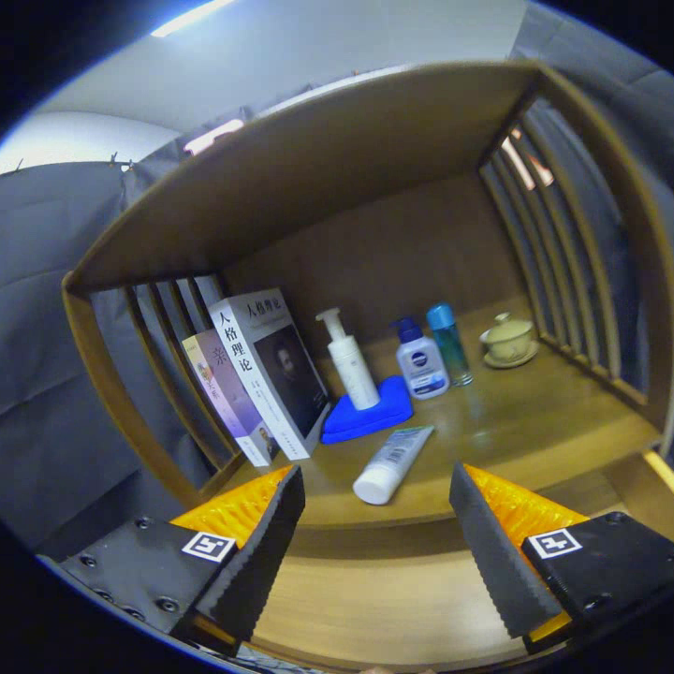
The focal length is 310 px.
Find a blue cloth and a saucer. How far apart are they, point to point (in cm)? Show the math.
Blue cloth: at (350, 422), depth ≈ 42.5 cm
Saucer: at (491, 361), depth ≈ 46.7 cm
Difference across the image ≈ 24.0 cm
Depth difference = 46.7 - 42.5 = 4.2 cm
Total distance = sqrt(difference across the image^2 + depth difference^2) = sqrt(24.0^2 + 4.2^2) = 24.4 cm
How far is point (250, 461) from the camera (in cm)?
42.9
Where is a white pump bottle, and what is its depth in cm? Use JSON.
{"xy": [346, 354], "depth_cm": 45.5}
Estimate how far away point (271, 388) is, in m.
0.379
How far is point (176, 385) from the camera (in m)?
0.371
